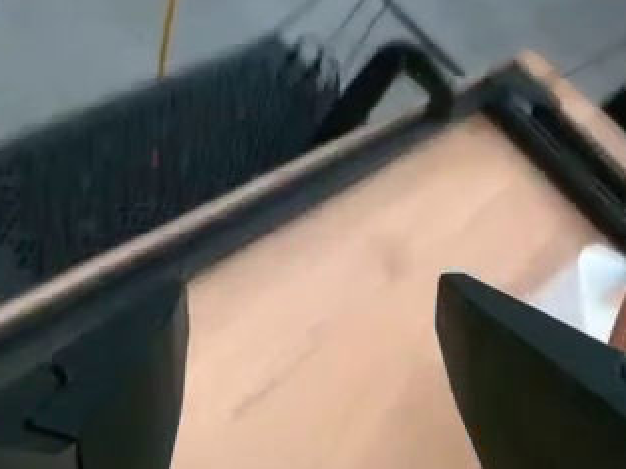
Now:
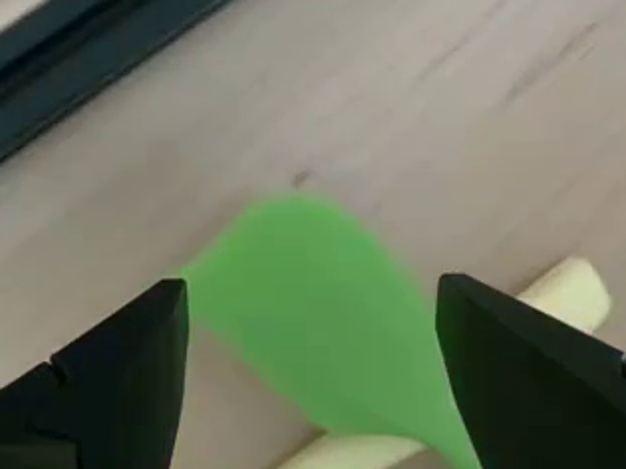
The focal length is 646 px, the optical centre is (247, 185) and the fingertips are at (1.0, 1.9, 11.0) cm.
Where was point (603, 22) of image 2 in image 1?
[281, 380]
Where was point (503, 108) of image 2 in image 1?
[227, 430]
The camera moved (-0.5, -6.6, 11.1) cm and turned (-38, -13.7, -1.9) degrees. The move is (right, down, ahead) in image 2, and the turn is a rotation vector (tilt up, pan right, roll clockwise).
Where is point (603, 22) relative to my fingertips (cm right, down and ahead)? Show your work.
Match in image 1: (281, 380)
Lens distortion: small
With the camera's turn undone = (281, 380) rotated by (38, 13.7, 1.9) degrees = (451, -65)
Parallax in x = 451 - 603 = -152 px
Pixels from centre = 451 - 247 = 204 px
Depth = (focal length × move right - pixels from centre × move ahead) / parallax = (646 × (-0.5) - 204 × 11.1) / (-152) = (-323 - 2264.4) / (-152) = -2587.4 / (-152) = 17.0 cm
Right of the camera = (x - centre x) × depth / focal length = (603 - 247) × 17.0 / 646 = 9.4 cm
Down from the camera = (y - centre y) × depth / focal length = (22 - 185) × 17.0 / 646 = -4.3 cm
From the fingertips = (right, down, depth) - fingertips = (9.4, -4.3, 17.0) - (1.0, 1.9, 11.0) = (8.4, -6.2, 6.0) cm
Between the fingers? no
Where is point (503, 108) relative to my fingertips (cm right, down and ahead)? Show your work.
Match in image 1: (227, 430)
Lens distortion: small
With the camera's turn undone = (227, 430) rotated by (38, 13.7, 1.9) degrees = (387, -15)
Parallax in y = -15 - 108 = -123 px
Pixels from centre = -15 - 185 = -200 px
Depth = (focal length × move down - pixels from centre × move ahead) / parallax = (646 × (-6.6) - (-200) × 11.1) / (-123) = (-4263.6 - (-2220)) / (-123) = -2043.6 / (-123) = 16.6 cm
Right of the camera = (x - centre x) × depth / focal length = (503 - 247) × 16.6 / 646 = 6.6 cm
Down from the camera = (y - centre y) × depth / focal length = (108 - 185) × 16.6 / 646 = -2.0 cm
From the fingertips = (right, down, depth) - fingertips = (6.6, -2.0, 16.6) - (1.0, 1.9, 11.0) = (5.6, -3.9, 5.6) cm
Between the fingers? no
